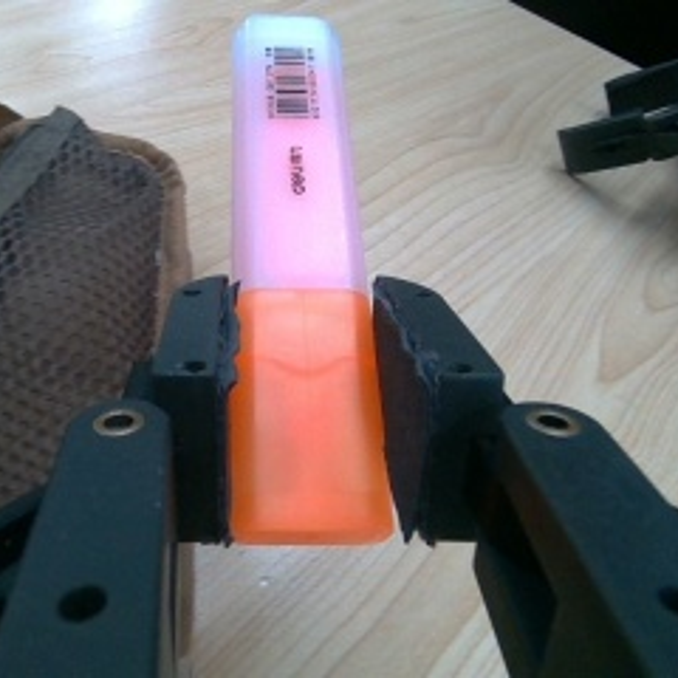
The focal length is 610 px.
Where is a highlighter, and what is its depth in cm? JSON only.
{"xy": [309, 498], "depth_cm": 8.0}
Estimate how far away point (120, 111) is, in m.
0.291
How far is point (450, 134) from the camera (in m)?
0.326
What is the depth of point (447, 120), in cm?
33.5
